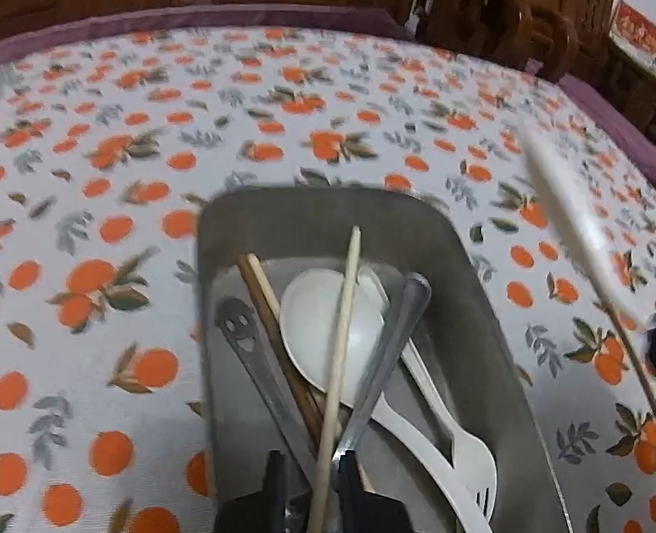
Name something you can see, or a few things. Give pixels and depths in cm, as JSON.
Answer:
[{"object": "steel tray", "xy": [315, 207], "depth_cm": 21.3}, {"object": "white spoon", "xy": [315, 331], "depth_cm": 18.3}, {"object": "pale chopstick", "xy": [339, 366], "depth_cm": 17.6}]

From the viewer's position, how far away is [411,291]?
217 millimetres

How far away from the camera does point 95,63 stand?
1.311ft

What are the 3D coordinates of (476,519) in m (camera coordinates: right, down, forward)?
(0.062, 0.098, 0.141)

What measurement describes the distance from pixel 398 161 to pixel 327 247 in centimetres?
13.6

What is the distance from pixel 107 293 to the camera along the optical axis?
20.5 centimetres

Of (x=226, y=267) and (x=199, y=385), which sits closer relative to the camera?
(x=199, y=385)

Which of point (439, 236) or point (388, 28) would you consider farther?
point (388, 28)

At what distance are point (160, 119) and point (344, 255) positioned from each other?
0.678 feet

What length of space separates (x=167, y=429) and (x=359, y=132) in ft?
0.925

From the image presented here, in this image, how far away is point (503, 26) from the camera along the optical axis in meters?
0.686

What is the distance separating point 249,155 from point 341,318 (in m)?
0.168

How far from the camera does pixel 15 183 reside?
0.832ft

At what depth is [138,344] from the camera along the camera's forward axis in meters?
0.190

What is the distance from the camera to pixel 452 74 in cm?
52.6

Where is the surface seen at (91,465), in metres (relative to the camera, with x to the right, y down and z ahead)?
(-0.103, 0.081, 0.147)

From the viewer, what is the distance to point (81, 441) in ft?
0.502

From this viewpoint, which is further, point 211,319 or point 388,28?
point 388,28
